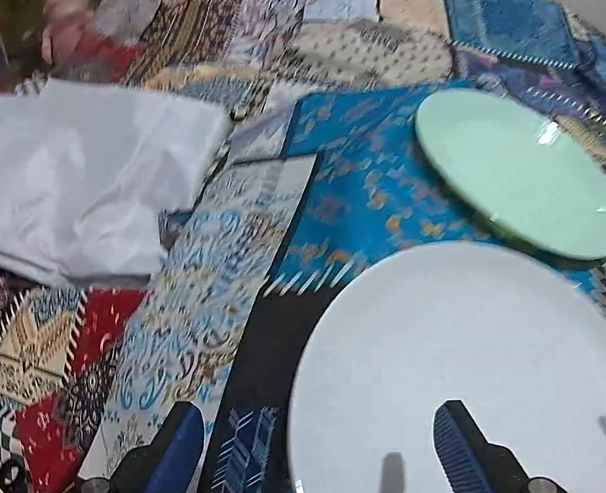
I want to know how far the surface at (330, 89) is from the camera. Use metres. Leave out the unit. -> 0.473
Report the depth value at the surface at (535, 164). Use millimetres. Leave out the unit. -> 288
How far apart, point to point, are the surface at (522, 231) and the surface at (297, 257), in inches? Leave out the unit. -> 5.3
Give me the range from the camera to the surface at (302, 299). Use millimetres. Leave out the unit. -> 199
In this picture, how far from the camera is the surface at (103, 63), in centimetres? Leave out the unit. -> 64.6
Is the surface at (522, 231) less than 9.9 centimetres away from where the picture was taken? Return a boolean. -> false
